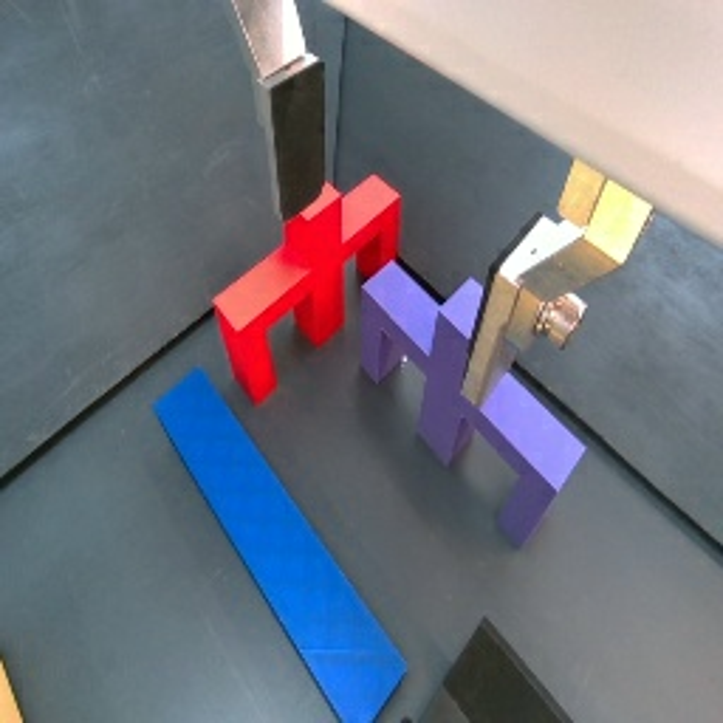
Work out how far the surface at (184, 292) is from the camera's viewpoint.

approx. 36.4 centimetres

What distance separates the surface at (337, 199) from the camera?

approx. 29.5 centimetres

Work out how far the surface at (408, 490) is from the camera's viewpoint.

approx. 30.9 centimetres

